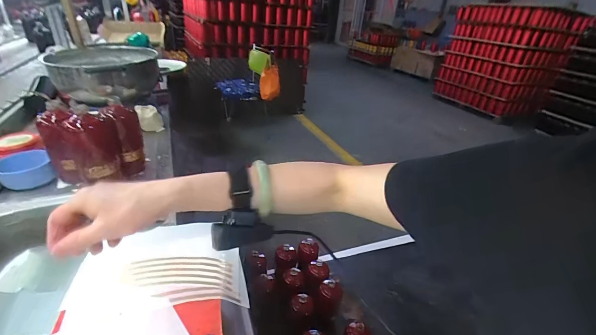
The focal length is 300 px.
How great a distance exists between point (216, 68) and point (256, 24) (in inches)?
20.72

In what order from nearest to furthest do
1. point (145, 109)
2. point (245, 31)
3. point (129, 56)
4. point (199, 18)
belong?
point (145, 109) → point (129, 56) → point (199, 18) → point (245, 31)

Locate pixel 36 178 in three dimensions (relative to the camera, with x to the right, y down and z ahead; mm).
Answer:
(-600, 25, 679)

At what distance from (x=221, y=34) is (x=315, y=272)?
2166 mm

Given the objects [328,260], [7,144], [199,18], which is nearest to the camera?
[7,144]

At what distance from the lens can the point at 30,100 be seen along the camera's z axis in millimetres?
1018

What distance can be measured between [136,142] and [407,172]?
67.3 centimetres

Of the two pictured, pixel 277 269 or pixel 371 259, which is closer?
pixel 277 269

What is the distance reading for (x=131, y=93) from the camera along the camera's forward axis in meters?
0.949

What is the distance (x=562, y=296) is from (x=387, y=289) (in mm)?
1111

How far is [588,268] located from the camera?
188 millimetres

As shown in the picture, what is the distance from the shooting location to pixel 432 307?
111.0 centimetres

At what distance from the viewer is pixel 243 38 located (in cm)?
255.6

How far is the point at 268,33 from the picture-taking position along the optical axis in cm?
264.2

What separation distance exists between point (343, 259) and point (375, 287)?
0.197 meters

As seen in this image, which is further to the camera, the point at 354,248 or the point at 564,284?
the point at 354,248

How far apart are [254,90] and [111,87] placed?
1.588 metres

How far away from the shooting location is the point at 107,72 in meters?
0.823

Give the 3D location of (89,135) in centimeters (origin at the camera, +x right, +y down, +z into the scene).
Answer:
(-44.9, -7.0, 63.8)

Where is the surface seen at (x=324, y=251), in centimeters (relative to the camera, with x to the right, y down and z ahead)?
(12.7, 40.7, 143.6)

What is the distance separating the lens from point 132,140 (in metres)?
0.724

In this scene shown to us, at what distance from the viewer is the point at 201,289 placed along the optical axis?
46.1cm

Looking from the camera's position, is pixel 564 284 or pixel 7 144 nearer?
pixel 564 284
